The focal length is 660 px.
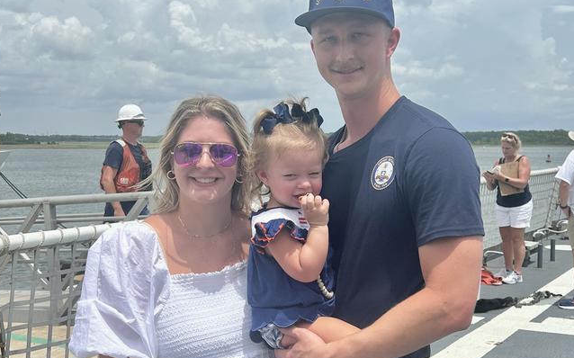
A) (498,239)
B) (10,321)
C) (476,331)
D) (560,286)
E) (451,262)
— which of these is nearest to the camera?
(451,262)

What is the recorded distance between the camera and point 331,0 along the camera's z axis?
169cm

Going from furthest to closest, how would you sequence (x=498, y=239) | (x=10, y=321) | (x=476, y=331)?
(x=498, y=239) > (x=476, y=331) > (x=10, y=321)

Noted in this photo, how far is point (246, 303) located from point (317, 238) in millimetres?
283

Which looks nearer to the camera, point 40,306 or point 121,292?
point 121,292

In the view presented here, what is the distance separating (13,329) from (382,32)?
2442 mm

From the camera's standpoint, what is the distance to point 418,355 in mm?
1721

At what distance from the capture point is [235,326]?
1.72m

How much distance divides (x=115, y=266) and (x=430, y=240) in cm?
78

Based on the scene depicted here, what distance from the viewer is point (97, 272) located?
1667 millimetres

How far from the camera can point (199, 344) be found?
1675 millimetres

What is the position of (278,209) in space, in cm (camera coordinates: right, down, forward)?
(-2, 8, 173)

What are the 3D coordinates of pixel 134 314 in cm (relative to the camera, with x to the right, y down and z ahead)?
(-38, 33, 163)

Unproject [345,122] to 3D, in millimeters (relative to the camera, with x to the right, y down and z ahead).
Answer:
(162, -154, 1816)

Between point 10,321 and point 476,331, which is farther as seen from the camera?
point 476,331

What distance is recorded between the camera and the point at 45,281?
3345mm

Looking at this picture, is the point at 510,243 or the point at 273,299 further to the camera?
the point at 510,243

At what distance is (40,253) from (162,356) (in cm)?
183

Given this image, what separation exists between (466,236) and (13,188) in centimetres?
1575

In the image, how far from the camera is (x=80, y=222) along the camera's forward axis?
7.25 metres

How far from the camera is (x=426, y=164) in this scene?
4.98 feet

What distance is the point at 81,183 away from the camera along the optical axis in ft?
236

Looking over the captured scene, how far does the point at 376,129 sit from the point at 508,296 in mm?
5999
